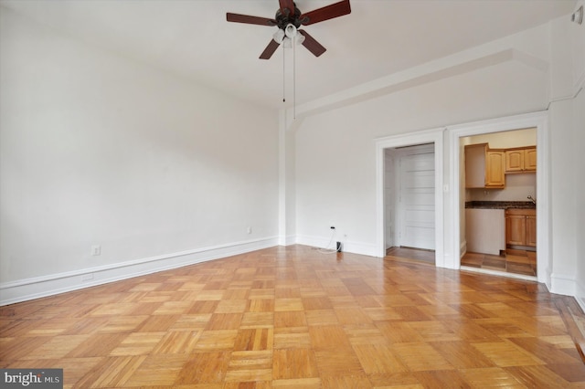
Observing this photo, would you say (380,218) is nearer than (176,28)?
No

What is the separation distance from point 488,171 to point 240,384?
6011 mm

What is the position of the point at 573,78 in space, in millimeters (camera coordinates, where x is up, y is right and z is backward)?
(1239, 3011, -2615)

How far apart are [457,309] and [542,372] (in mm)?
844

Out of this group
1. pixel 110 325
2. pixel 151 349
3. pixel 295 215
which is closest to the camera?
pixel 151 349

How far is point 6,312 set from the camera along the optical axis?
2334mm

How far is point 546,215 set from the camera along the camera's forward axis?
2932mm

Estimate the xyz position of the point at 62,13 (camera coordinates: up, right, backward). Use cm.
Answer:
(189, -239, -254)

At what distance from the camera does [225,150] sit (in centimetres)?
450

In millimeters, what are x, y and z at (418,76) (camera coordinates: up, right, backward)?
(1742, 1849, -3592)

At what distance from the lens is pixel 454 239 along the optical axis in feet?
11.8

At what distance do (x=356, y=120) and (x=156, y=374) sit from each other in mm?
4538

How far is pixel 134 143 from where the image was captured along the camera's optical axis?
339 centimetres

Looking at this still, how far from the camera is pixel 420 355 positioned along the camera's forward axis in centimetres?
167

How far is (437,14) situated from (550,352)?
3106mm

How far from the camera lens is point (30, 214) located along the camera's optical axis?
2615 mm

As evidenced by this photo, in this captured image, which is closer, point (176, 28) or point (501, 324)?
point (501, 324)

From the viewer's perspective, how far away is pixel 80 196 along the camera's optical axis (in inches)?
116

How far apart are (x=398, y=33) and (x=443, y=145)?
5.75 feet

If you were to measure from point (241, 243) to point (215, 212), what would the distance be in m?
0.83

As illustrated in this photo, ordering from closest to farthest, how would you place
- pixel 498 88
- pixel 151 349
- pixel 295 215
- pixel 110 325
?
pixel 151 349 → pixel 110 325 → pixel 498 88 → pixel 295 215

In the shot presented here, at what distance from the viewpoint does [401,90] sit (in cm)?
407

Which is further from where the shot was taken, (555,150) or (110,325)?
(555,150)
